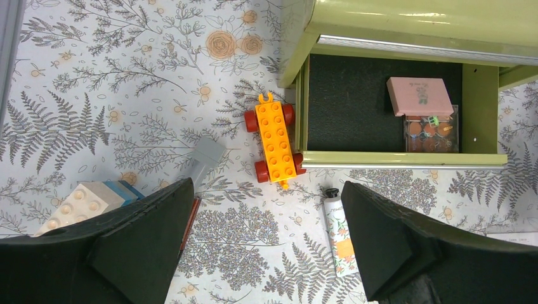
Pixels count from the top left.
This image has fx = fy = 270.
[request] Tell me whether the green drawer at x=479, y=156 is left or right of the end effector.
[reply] right
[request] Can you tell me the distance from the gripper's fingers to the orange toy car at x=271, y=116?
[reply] 19.2 cm
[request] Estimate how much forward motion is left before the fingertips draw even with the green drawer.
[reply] 11.5 cm
